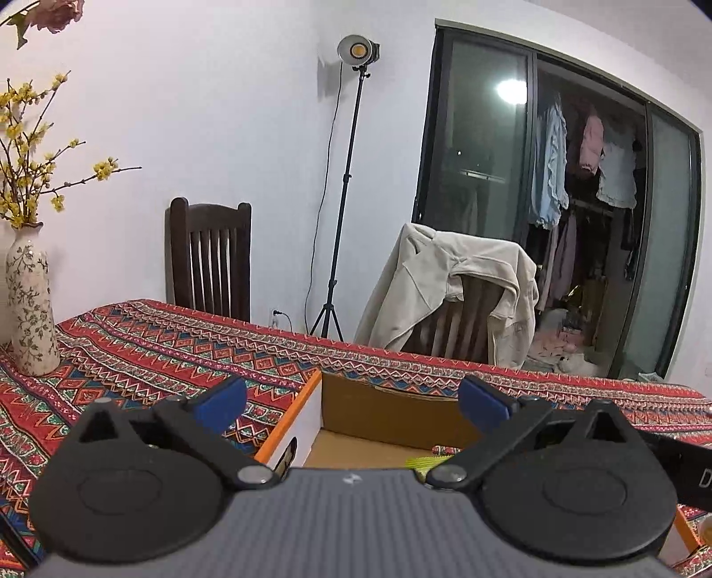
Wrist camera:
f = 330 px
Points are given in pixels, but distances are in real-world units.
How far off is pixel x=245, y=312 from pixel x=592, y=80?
2.665 m
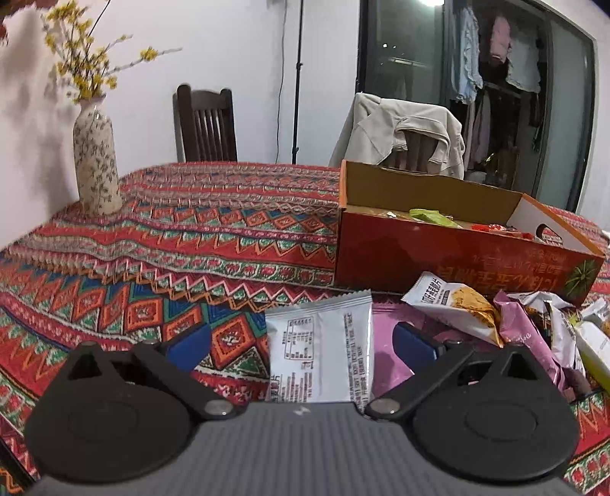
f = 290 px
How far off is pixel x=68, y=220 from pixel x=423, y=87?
2.206 m
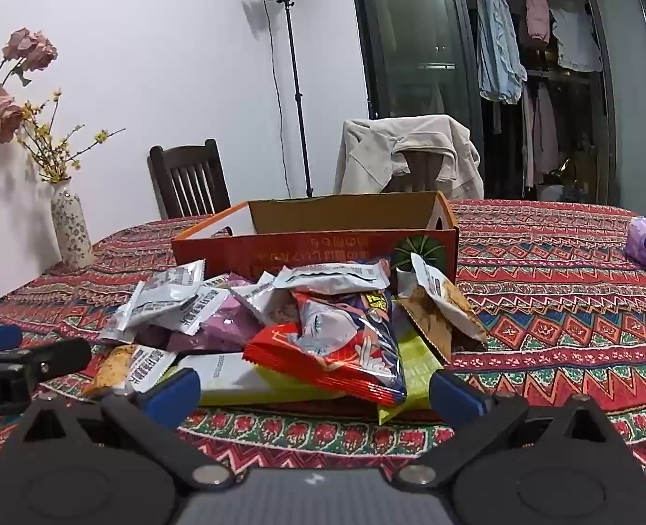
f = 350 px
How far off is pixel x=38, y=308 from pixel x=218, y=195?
0.985 m
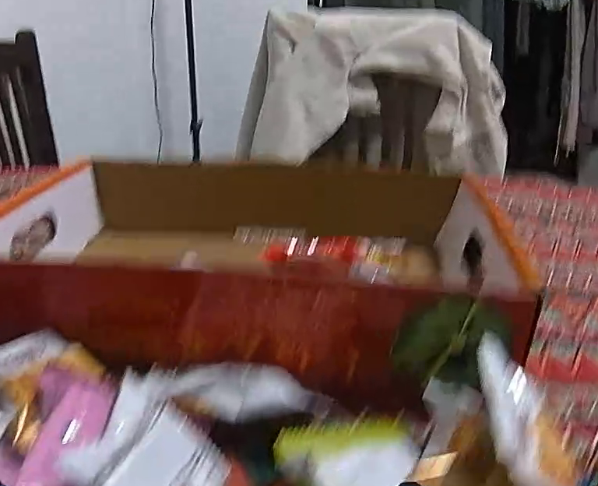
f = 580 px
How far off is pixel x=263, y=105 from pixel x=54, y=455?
1.137 m
